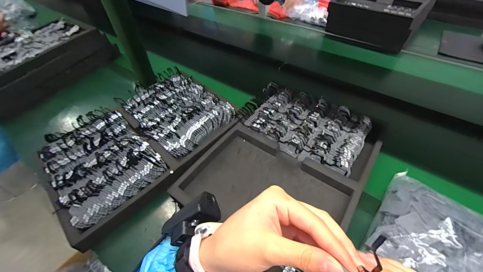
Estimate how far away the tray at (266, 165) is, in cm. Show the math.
Edge pixels: (168, 191), (381, 142)
Real size ≈ 47.8 cm
Size in pixels = sqrt((381 - 168)^2 + (191 - 142)^2) = 219 px
Focal length ≈ 220 px
Distance = focal length * real size / size in pixels = 220 * 47.8 / 219 = 48.0 cm
